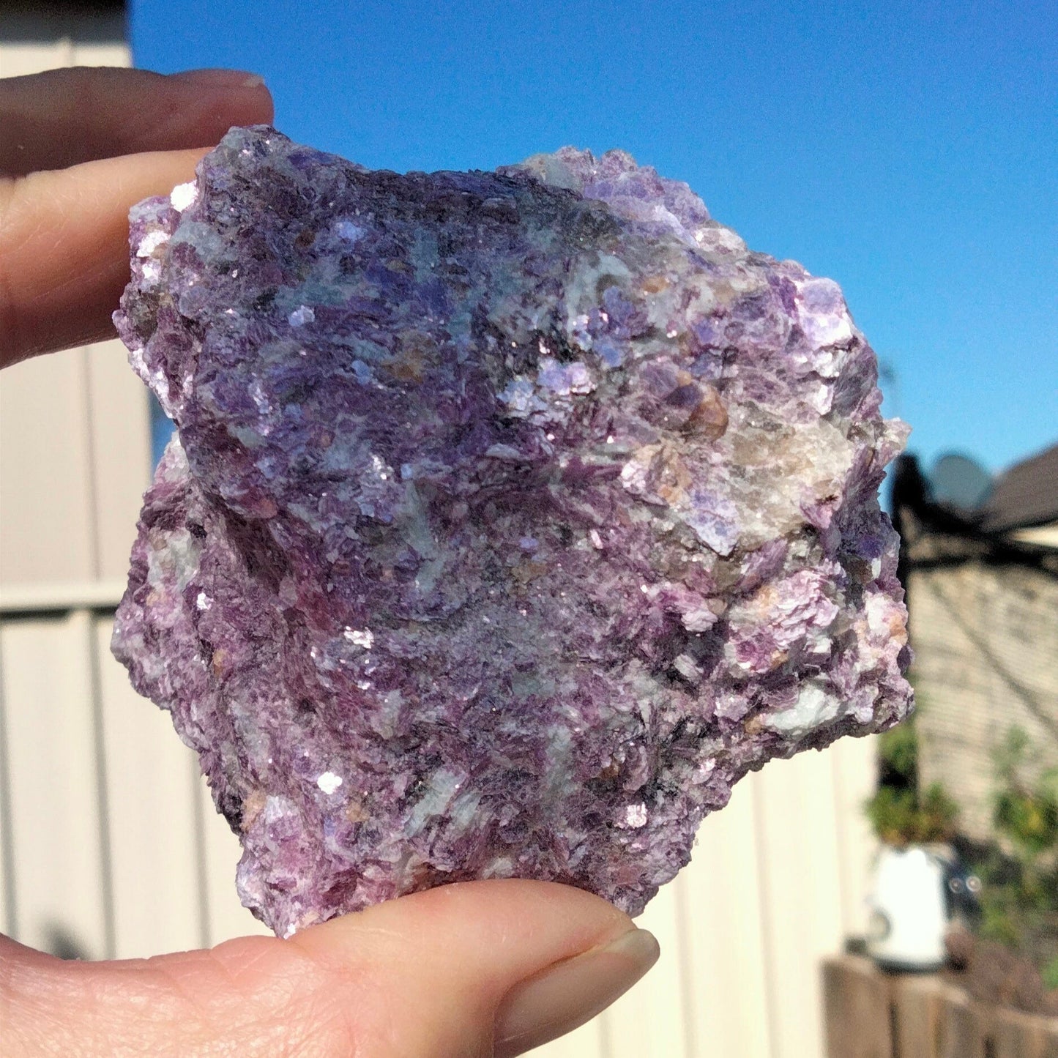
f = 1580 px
(1) Tell me the actual length of the white planter pot. I need it in m. Round it.
Solution: ~0.2 meters.
(2) Estimate the distance from the camera to the white planter pot. I need it in m. Round it.
Solution: ~2.6 meters.
(3) What distance separates the green plant at pixel (912,815) from the camera in m? Round it.
Solution: ~2.8 meters.
